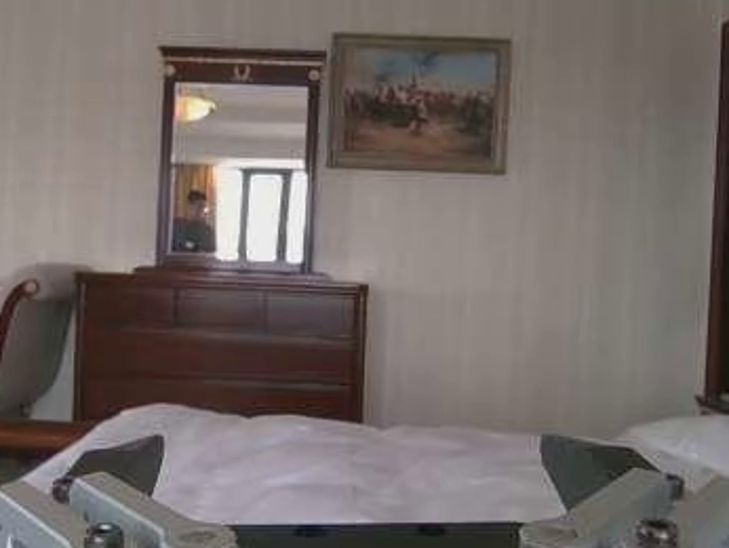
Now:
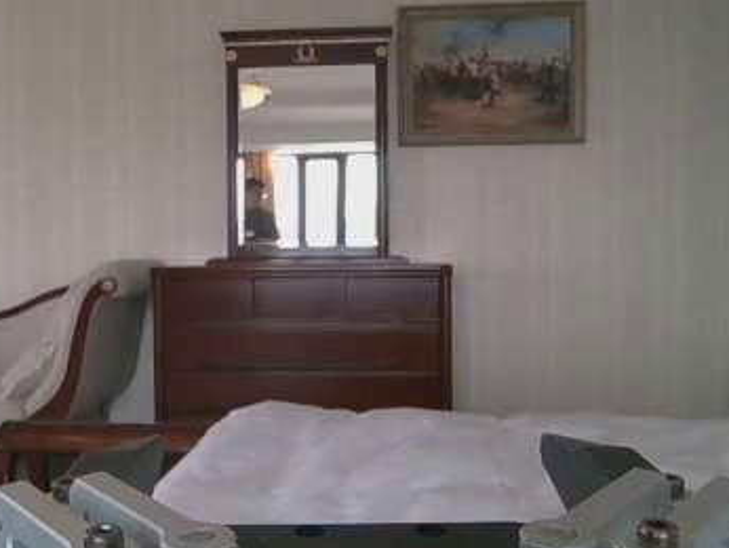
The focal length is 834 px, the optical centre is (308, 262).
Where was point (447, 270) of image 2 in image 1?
[364, 289]
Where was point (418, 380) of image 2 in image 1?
[331, 393]
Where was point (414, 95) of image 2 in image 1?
[344, 119]
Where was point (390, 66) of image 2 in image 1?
[323, 89]
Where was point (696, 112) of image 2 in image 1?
[609, 151]
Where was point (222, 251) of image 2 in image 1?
[149, 260]
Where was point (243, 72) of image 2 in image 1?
[182, 86]
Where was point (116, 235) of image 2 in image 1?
[46, 238]
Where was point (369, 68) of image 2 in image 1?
[302, 90]
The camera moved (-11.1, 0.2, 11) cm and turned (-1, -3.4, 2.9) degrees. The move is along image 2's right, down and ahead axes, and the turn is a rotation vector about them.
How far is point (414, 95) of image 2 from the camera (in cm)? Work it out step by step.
In image 1: (344, 119)
Lens distortion: small
Without the rotation = (344, 119) rotated by (1, 3.4, -2.9) degrees = (386, 100)
Shift in x = 386 - 414 = -28 px
Pixels from centre = 386 - 308 = 78 px
Depth = (focal length * move right - pixels from centre * move ahead) / shift = (834 * (-11.1) - 78 * 11) / (-28) = (-9257.4 - 858) / (-28) = -10115.4 / (-28) = 361.3 cm
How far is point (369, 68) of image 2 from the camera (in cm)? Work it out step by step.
In image 1: (302, 90)
Lens distortion: small
Without the rotation = (302, 90) rotated by (1, 3.4, -2.9) degrees = (342, 74)
Shift in x = 342 - 369 = -27 px
Pixels from centre = 342 - 308 = 34 px
Depth = (focal length * move right - pixels from centre * move ahead) / shift = (834 * (-11.1) - 34 * 11) / (-27) = (-9257.4 - 374) / (-27) = -9631.4 / (-27) = 356.7 cm
